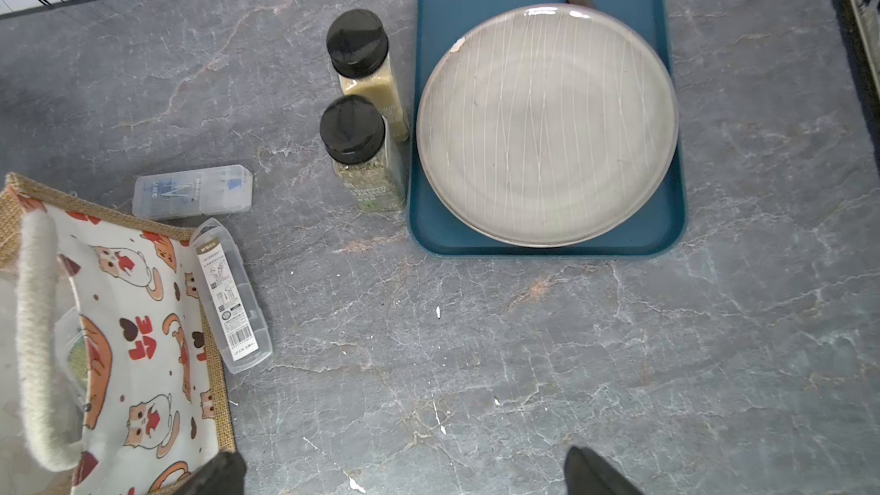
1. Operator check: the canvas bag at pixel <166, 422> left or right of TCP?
Left.
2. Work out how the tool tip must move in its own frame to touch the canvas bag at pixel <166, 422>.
171 mm left; 114 mm down; 113 mm forward.
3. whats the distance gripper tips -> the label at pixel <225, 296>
Approx. 290 mm.
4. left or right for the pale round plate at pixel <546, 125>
Right.
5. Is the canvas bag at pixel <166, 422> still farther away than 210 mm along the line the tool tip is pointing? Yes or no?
No.
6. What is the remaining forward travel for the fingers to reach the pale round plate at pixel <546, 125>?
Approx. 264 mm.
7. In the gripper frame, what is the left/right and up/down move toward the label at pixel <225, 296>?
172 mm left; 81 mm down.
